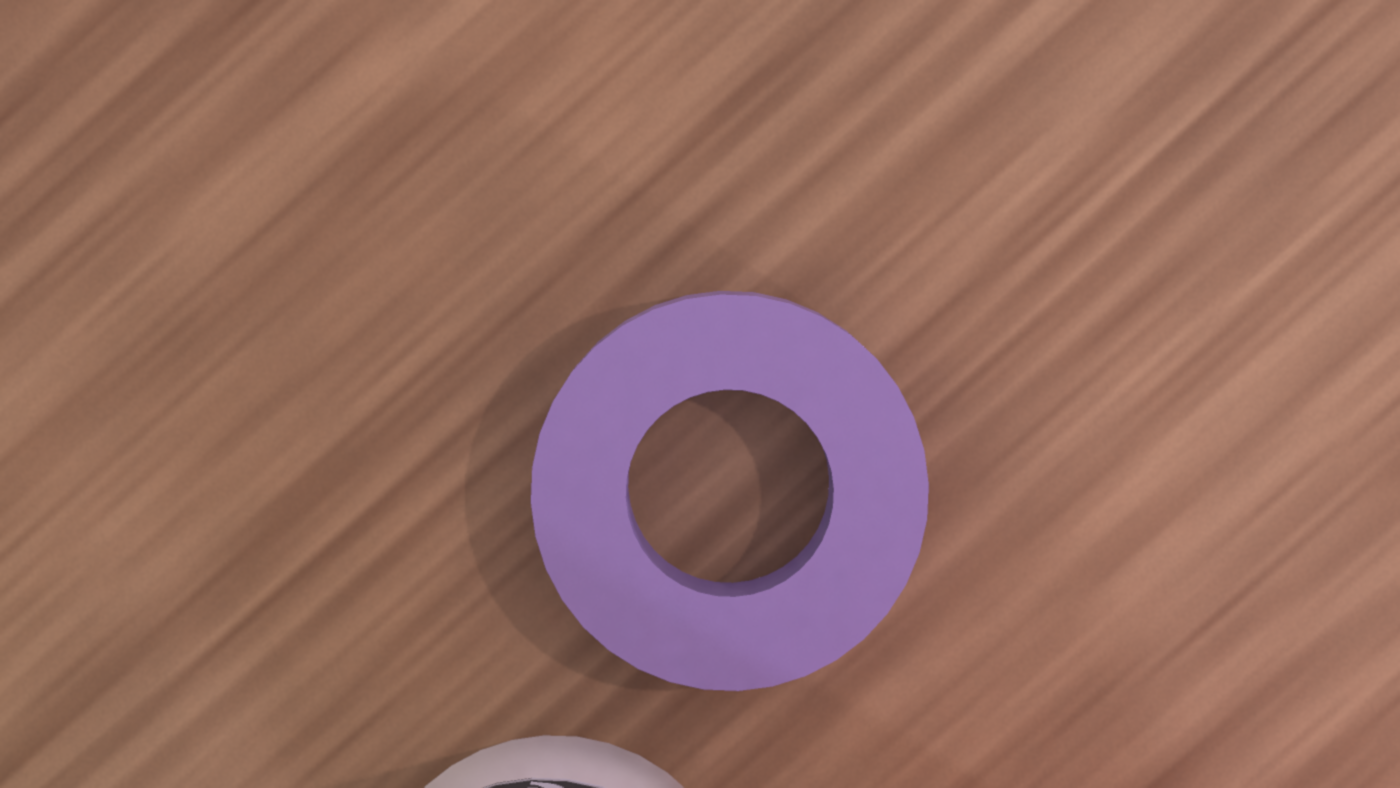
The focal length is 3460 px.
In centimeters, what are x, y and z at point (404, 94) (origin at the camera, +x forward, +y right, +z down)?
(54.7, -4.7, -4.7)

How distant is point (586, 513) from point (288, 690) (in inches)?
2.36

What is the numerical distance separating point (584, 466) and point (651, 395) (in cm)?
1.5

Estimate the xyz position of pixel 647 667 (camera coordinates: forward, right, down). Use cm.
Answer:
(53.3, -0.8, 4.2)

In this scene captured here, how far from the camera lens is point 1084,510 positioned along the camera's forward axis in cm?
55.1

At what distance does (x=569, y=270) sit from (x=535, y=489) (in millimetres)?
39

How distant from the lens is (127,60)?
0.546 meters

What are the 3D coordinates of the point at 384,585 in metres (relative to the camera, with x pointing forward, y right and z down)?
(0.551, -0.050, 0.031)

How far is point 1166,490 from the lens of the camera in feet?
1.807

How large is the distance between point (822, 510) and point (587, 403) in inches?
1.78

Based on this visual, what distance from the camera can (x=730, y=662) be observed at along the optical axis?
533mm

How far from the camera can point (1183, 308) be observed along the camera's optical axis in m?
0.549

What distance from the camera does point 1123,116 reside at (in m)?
0.547

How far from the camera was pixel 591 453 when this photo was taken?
1.743 ft

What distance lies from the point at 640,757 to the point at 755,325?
0.074 m

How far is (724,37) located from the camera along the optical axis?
546 mm

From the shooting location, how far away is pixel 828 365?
530 millimetres
